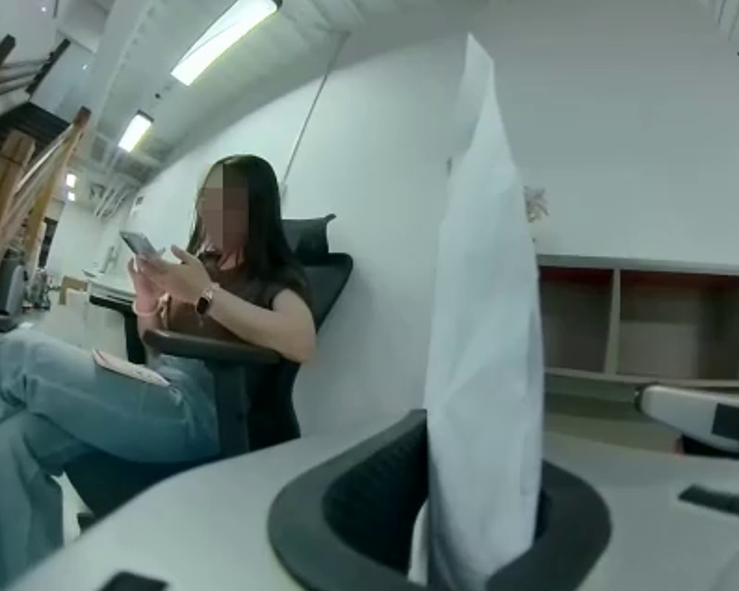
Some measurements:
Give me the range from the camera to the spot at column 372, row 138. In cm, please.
108.3 centimetres
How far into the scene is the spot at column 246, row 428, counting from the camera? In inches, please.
19.8 inches
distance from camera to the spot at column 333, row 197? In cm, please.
111.7 centimetres
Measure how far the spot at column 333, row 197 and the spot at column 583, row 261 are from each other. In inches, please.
37.1 inches
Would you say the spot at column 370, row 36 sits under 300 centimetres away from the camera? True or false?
true
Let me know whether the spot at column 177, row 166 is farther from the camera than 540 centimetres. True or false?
false
